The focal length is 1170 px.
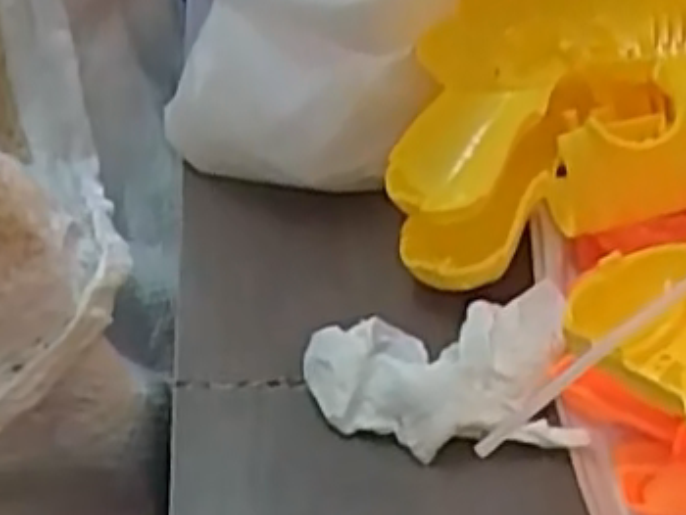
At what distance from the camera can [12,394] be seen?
1.139 feet

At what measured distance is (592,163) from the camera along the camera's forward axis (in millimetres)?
388

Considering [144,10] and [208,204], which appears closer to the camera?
[208,204]

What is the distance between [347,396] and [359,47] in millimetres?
135

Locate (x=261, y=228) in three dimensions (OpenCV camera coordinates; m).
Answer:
(-0.033, -0.012, 0.466)

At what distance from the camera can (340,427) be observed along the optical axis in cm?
37.0

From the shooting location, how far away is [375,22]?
424 millimetres

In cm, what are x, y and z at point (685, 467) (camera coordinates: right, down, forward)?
(9.6, 5.9, 33.7)

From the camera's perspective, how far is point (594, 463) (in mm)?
353

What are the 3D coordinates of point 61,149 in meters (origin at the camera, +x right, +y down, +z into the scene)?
(-0.130, -0.050, 0.532)

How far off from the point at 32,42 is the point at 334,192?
7.32 inches

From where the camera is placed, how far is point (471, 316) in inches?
15.13

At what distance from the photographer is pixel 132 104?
610 mm

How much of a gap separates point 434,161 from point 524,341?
0.086 metres

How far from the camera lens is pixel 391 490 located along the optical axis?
1.150 ft

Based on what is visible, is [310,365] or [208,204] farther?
[208,204]

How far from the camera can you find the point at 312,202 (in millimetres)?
472

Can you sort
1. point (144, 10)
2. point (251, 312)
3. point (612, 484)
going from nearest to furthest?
1. point (612, 484)
2. point (251, 312)
3. point (144, 10)

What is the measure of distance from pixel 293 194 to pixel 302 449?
0.137m

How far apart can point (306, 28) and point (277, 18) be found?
0.53 inches

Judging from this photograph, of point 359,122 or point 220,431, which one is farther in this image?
point 359,122

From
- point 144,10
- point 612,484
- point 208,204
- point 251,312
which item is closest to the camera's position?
point 612,484

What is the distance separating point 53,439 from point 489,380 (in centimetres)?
14.2
